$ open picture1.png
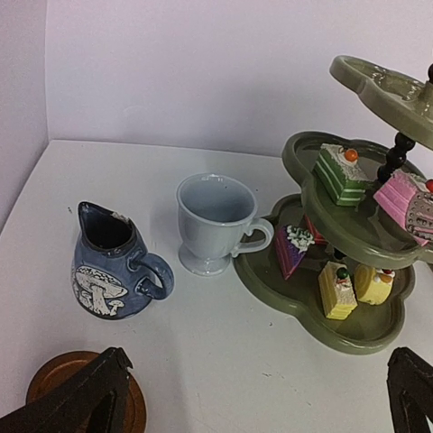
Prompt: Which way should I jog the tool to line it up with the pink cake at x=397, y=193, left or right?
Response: right

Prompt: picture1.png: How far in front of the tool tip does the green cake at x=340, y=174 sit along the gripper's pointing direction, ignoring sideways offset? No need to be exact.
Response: 21 centimeters

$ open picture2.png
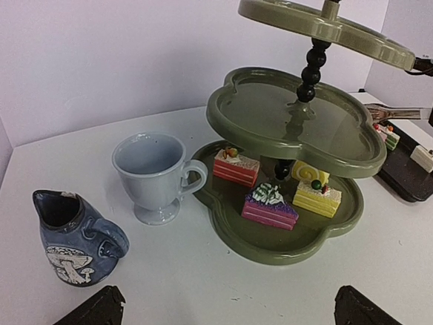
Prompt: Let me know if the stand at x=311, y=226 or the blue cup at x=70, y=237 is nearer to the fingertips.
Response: the blue cup

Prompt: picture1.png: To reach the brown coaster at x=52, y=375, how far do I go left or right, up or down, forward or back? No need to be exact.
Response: 18 centimeters to the left, 13 centimeters down, 6 centimeters forward

